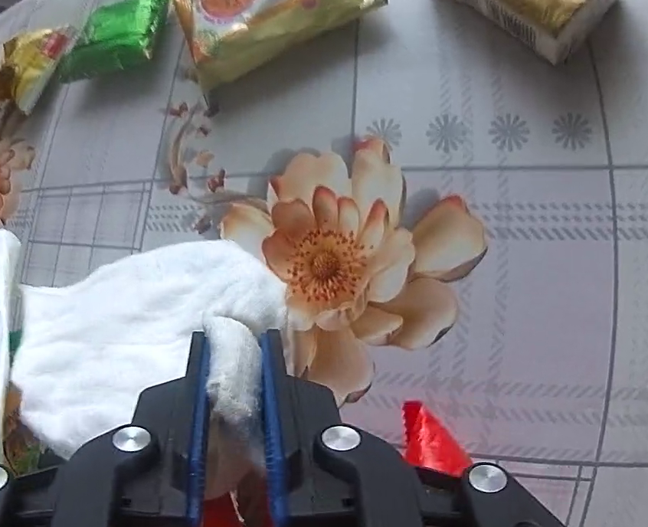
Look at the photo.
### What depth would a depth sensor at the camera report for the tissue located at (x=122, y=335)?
0.142 m

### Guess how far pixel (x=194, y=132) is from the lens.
0.226 m

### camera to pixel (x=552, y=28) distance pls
0.147 m

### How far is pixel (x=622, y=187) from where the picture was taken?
0.148 m

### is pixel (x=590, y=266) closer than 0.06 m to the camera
no

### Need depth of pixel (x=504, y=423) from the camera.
0.151 m

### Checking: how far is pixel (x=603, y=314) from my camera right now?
0.145 m

